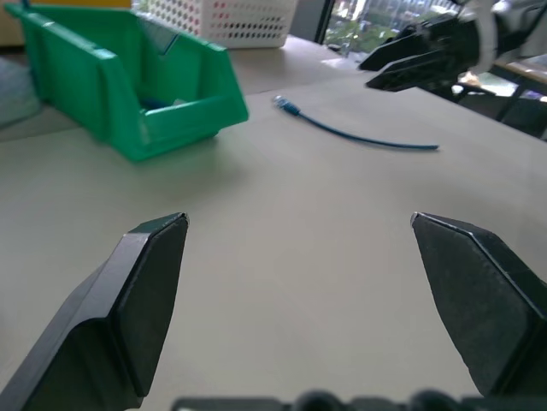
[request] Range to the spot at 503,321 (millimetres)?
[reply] about 64 mm
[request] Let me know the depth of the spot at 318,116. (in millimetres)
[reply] about 430 mm
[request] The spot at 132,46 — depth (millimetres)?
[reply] about 344 mm
